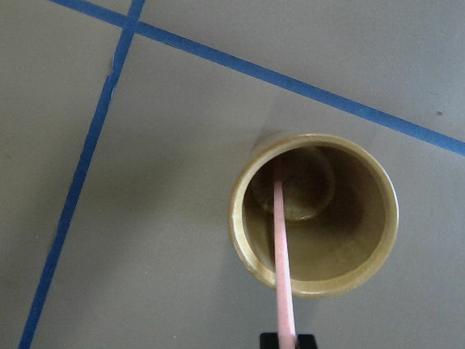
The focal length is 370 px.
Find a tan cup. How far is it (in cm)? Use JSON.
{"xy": [353, 231], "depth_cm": 23.2}
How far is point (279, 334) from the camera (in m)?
0.143
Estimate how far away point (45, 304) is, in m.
0.325
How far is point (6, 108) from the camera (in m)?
0.311
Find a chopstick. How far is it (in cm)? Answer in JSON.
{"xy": [279, 236], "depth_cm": 20.6}
